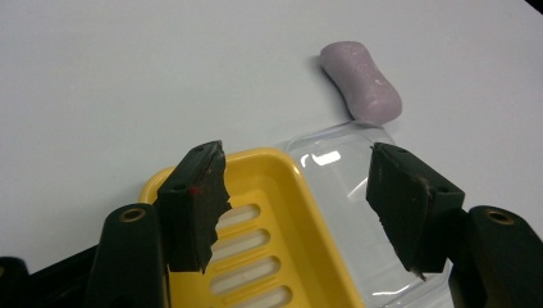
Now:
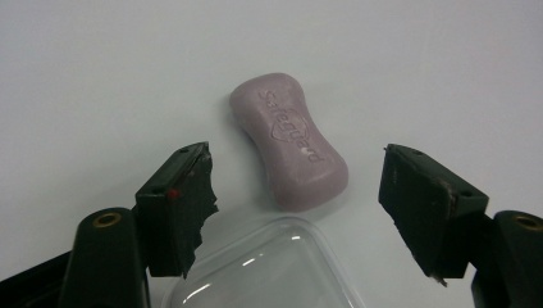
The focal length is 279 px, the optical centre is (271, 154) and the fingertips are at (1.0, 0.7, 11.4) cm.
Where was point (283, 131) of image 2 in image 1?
[362, 69]
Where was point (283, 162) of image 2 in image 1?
[363, 85]
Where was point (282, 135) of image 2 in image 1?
[361, 70]
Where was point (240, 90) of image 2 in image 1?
[330, 46]
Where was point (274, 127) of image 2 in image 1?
[357, 66]
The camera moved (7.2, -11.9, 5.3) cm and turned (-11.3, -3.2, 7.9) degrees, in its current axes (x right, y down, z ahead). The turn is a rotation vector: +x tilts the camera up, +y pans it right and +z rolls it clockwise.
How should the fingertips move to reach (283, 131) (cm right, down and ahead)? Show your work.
In image 1: (362, 69)
Lens distortion: small
With the camera's turn undone = (362, 69) rotated by (11.3, 3.2, -7.9) degrees = (371, -13)
Disparity in y = -13 - 131 = -144 px
Pixels from centre = -13 - 154 = -167 px
Depth = (focal length * move down - pixels from centre * move ahead) / disparity = (279 * (-11.9) - (-167) * 5.3) / (-144) = (-3320.1 - (-885.1)) / (-144) = -2435 / (-144) = 16.9 cm
Right of the camera = (x - centre x) * depth / focal length = (283 - 271) * 16.9 / 279 = 0.7 cm
Down from the camera = (y - centre y) * depth / focal length = (131 - 154) * 16.9 / 279 = -1.4 cm
Offset = (right, down, depth) - fingertips = (0.7, -1.4, 16.9) - (1.0, 0.7, 11.4) = (-0.3, -2.1, 5.5) cm
Between the fingers? no
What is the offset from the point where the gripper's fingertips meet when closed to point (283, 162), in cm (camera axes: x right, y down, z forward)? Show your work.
In image 1: (363, 85)
Lens distortion: small
With the camera's turn undone = (363, 85) rotated by (11.3, 3.2, -7.9) degrees = (373, 6)
Disparity in y = 6 - 162 = -156 px
Pixels from centre = 6 - 154 = -148 px
Depth = (focal length * move down - pixels from centre * move ahead) / disparity = (279 * (-11.9) - (-148) * 5.3) / (-156) = (-3320.1 - (-784.4)) / (-156) = -2535.7 / (-156) = 16.3 cm
Right of the camera = (x - centre x) * depth / focal length = (283 - 271) * 16.3 / 279 = 0.7 cm
Down from the camera = (y - centre y) * depth / focal length = (162 - 154) * 16.3 / 279 = 0.5 cm
Offset = (right, down, depth) - fingertips = (0.7, 0.5, 16.3) - (1.0, 0.7, 11.4) = (-0.3, -0.2, 4.9) cm
Between the fingers? no
